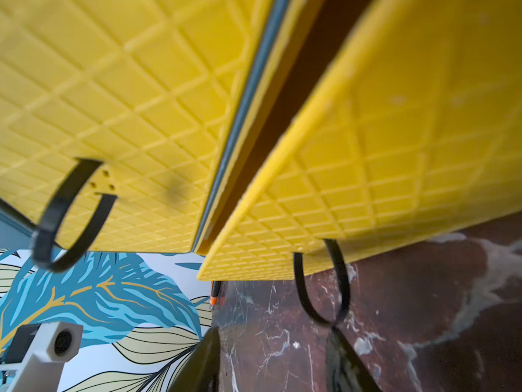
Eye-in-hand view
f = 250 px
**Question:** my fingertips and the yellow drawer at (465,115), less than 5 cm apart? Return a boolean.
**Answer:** False

